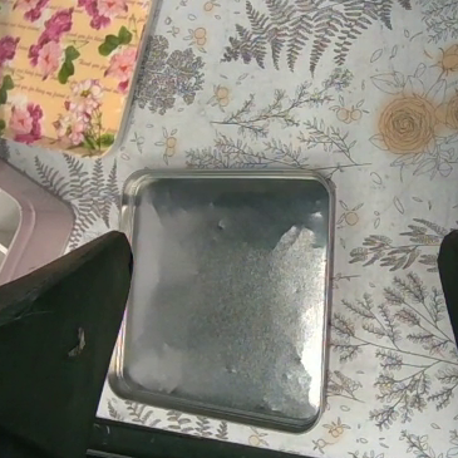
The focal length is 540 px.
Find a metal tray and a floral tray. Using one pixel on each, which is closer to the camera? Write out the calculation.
Metal tray: pixel (221, 349), depth ≈ 41.5 cm
Floral tray: pixel (54, 23), depth ≈ 52.1 cm
Depths: 41.5 < 52.1
Closer to the camera: metal tray
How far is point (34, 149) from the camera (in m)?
0.517
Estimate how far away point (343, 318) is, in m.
0.383
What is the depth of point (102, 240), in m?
0.134
